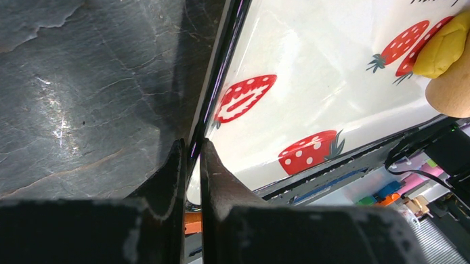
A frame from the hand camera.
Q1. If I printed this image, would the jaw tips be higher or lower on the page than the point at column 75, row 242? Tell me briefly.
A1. The jaw tips are higher in the image.

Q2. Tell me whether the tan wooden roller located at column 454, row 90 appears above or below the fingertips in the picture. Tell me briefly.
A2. The tan wooden roller located at column 454, row 90 appears above the fingertips in the picture.

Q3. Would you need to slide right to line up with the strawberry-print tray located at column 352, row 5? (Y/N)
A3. Y

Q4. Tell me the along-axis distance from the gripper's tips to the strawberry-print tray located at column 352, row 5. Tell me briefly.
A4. About 4.1 centimeters.

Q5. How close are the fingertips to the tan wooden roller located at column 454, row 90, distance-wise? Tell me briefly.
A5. About 19.4 centimeters straight-line.

